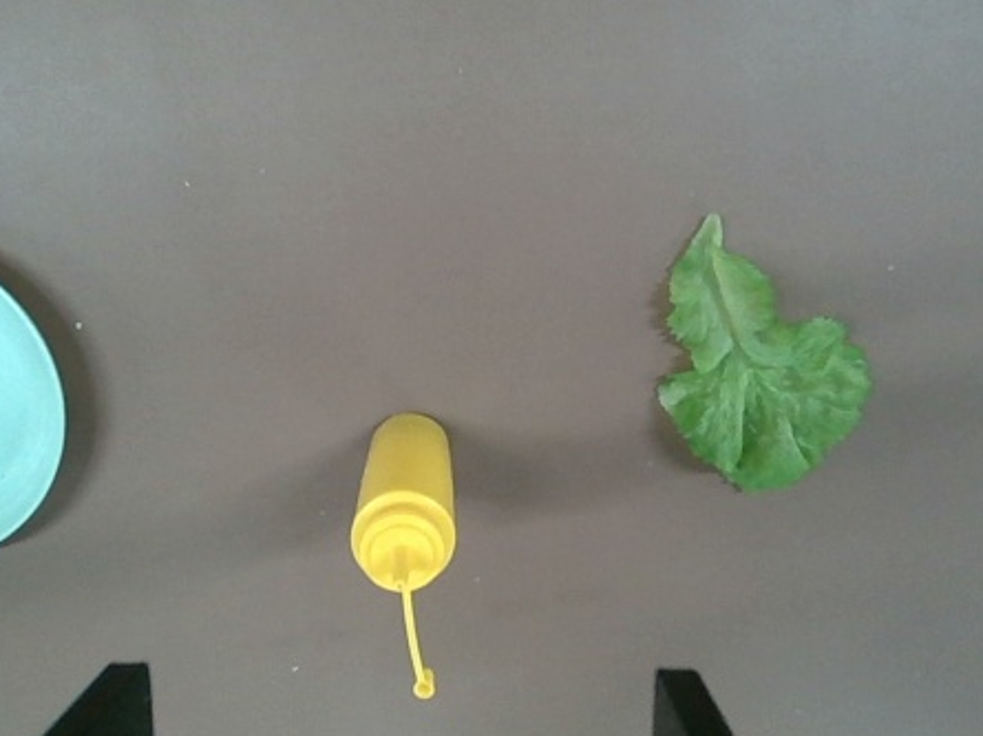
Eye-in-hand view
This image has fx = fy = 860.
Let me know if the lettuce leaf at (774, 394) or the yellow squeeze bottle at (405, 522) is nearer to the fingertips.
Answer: the yellow squeeze bottle
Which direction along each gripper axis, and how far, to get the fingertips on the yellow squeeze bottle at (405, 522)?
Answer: 0.6 inches to the left; 1.1 inches down; 8.3 inches forward
